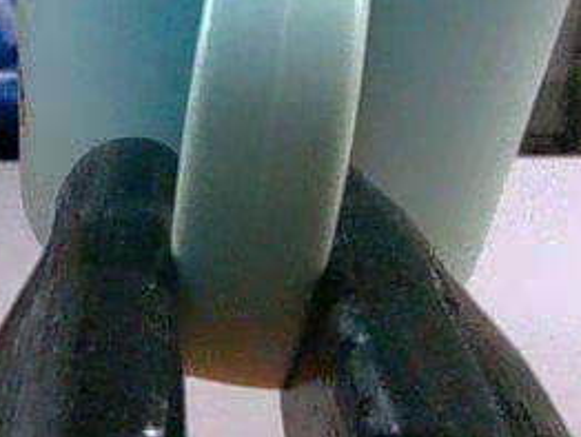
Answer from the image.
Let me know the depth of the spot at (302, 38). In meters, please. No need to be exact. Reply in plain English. From the lens, the spot at (302, 38) is about 0.07 meters away.
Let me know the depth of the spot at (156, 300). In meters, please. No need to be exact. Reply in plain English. From the lens, the spot at (156, 300) is about 0.07 meters away.
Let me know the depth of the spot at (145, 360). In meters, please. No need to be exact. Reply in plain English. From the lens, the spot at (145, 360) is about 0.06 meters away.
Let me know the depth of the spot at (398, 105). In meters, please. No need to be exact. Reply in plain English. From the lens, the spot at (398, 105) is about 0.11 meters away.
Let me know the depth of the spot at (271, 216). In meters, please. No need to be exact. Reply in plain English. From the lens, the spot at (271, 216) is about 0.07 meters away.
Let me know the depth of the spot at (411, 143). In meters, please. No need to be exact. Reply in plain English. From the lens, the spot at (411, 143) is about 0.11 meters away.
